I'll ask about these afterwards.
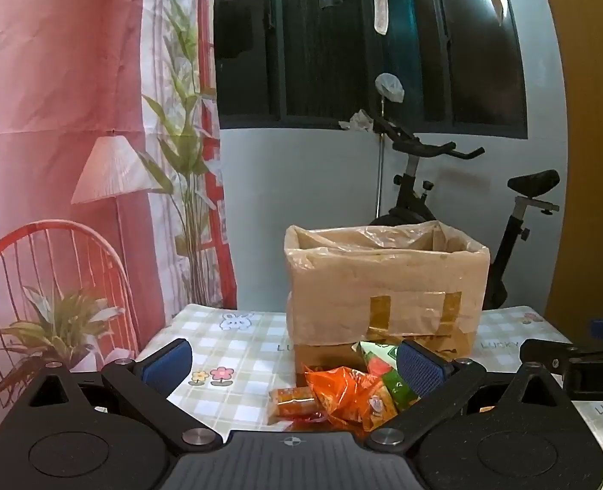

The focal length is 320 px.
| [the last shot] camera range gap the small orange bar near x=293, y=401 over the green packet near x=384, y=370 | 0.058 m |
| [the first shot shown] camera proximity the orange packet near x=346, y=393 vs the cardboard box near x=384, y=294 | the orange packet |
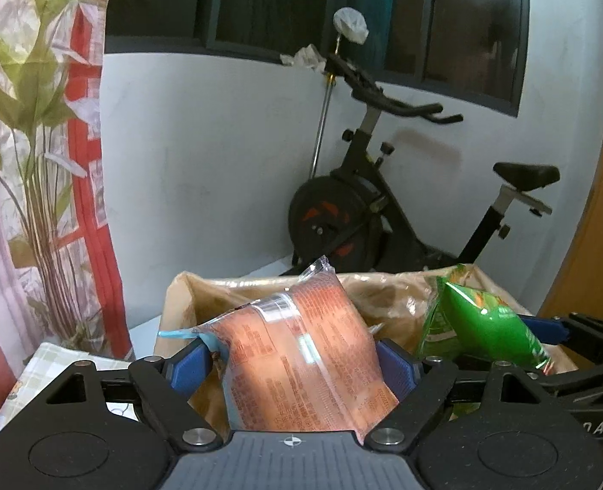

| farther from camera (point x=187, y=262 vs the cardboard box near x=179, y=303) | point x=187, y=262 |
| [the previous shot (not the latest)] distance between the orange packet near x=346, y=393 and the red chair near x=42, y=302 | 0.447 m |
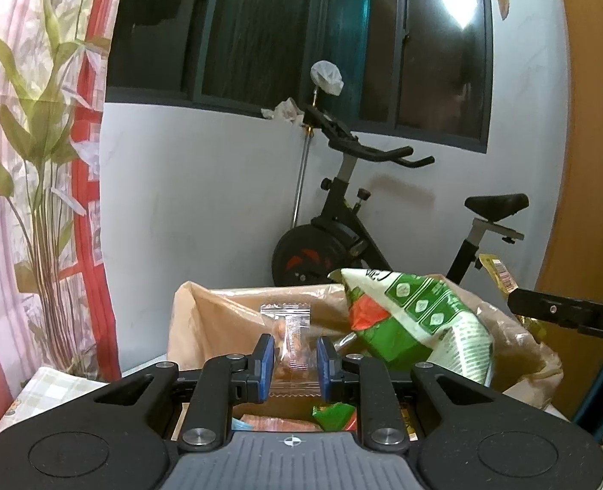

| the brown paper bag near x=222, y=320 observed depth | 0.277 m |
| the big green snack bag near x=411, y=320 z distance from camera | 0.210 m |
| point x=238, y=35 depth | 1.292 m |
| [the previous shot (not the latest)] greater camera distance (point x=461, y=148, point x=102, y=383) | point x=461, y=148 |
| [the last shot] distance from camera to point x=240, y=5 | 1.244 m |
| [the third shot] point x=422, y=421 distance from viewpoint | 0.072 m |
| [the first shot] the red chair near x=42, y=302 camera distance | 0.360 m |
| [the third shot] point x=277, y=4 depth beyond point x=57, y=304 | 0.949 m |
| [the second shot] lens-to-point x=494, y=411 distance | 0.060 m |
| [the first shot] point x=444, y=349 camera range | 0.436 m |
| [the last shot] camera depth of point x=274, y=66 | 1.506 m |
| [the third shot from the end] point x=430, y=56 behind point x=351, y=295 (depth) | 1.202 m |
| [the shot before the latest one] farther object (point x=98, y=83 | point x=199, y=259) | point x=199, y=259 |
